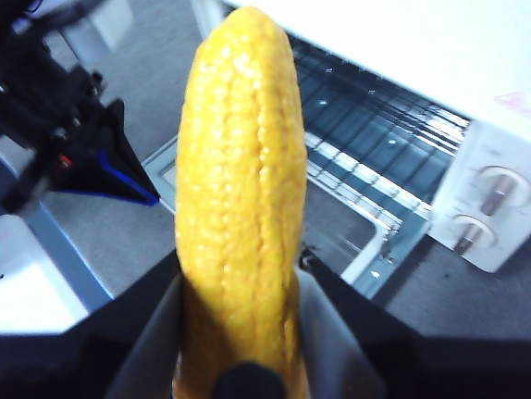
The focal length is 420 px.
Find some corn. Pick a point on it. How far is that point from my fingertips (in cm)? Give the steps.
Where the fingertips would meet: pixel (241, 255), depth ≈ 13.4 cm
Corn: pixel (237, 196), depth ≈ 9.8 cm
Forward = object depth - fingertip depth = 9.8 - 13.4 = -3.6 cm
Right of the fingertips ≈ -0.1 cm
Down from the fingertips ≈ -2.1 cm
Distance = √(forward² + right² + down²) = √((-3.6)² + (-0.1)² + (-2.1)²) = 4.2 cm
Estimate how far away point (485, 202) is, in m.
0.306
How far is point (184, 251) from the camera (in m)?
0.106
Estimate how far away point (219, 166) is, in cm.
9.9
